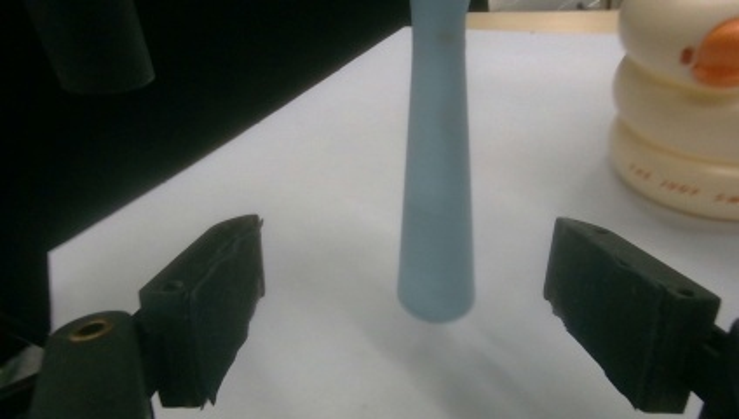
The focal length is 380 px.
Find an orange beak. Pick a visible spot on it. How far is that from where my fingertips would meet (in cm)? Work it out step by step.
Where the fingertips would meet: at (398, 231), depth ≈ 11.2 cm
Orange beak: at (718, 53), depth ≈ 13.1 cm
Forward = object depth − fingertip depth = 13.1 − 11.2 = 1.9 cm
Right of the fingertips ≈ 11.2 cm
Down from the fingertips ≈ -6.1 cm
Total distance = √(forward² + right² + down²) = √(1.9² + 11.2² + (-6.1)²) = 12.9 cm
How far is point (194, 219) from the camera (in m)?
0.333
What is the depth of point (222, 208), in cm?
33.1
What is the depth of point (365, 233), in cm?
25.3
